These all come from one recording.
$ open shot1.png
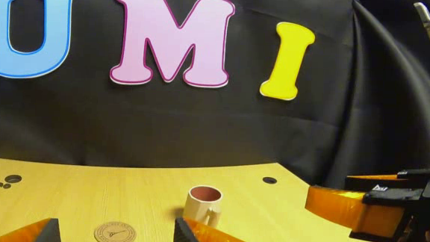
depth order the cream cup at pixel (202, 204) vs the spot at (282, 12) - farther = The spot at (282, 12).
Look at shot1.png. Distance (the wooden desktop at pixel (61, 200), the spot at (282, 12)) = 928 millimetres.
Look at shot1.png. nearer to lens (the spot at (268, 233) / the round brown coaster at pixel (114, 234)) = The round brown coaster at pixel (114, 234).
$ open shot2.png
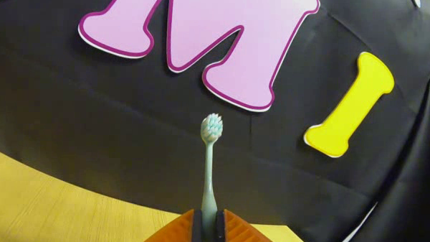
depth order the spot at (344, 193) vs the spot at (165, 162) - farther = The spot at (344, 193).
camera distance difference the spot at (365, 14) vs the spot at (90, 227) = 88 millimetres.
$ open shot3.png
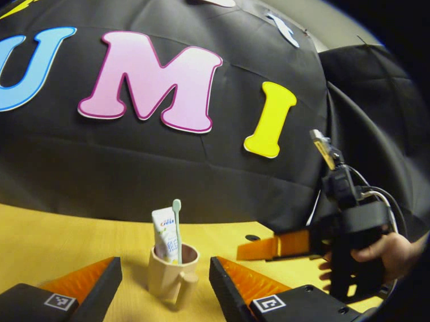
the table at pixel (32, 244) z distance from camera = 187 millimetres.
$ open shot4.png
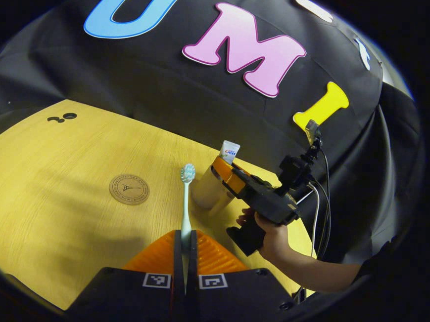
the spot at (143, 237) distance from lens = 222 millimetres.
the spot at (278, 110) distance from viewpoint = 556 millimetres.
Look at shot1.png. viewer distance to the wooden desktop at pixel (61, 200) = 457 millimetres.
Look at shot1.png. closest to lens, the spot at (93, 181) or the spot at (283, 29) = The spot at (93, 181).
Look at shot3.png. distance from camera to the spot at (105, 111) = 373 millimetres.
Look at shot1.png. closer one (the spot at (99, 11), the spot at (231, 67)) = The spot at (99, 11).
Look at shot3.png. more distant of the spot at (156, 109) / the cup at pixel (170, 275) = The spot at (156, 109).
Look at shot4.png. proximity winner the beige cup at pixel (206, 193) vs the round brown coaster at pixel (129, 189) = The round brown coaster.
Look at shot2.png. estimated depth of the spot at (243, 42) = 374 millimetres.
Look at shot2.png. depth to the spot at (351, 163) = 561 millimetres.
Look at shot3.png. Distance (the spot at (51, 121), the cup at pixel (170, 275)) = 471 millimetres.
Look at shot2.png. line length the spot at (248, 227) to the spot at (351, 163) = 584 millimetres.
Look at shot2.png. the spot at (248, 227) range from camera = 115 millimetres.
